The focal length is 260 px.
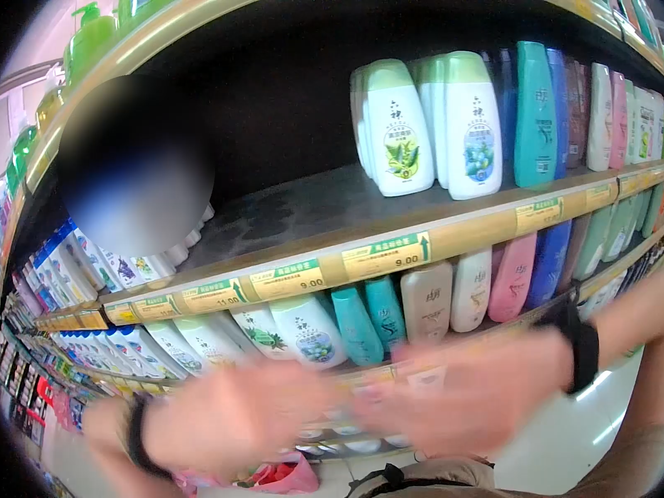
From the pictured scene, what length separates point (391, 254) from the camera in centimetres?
24.6

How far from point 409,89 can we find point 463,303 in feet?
1.05

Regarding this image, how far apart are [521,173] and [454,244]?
5.05 inches

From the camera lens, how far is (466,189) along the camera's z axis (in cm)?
24.6

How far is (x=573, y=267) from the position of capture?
1.110 ft

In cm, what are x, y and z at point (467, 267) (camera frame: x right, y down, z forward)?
(19.5, 2.8, 32.9)

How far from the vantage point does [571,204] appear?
217 millimetres

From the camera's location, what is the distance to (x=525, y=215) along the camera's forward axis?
8.88 inches

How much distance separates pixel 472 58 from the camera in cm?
16.7

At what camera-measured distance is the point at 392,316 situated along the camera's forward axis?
14.77 inches

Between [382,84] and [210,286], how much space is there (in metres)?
0.29

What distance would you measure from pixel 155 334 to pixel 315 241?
38.0 centimetres

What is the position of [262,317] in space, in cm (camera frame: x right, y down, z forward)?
(-11.2, 10.9, 38.9)

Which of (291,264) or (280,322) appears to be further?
(280,322)

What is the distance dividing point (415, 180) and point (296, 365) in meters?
0.40

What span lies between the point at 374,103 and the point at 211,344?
1.412 feet

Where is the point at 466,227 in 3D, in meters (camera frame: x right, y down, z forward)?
(0.138, -0.022, 0.235)

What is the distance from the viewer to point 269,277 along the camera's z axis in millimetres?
258

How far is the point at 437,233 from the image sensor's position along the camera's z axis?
0.24 m
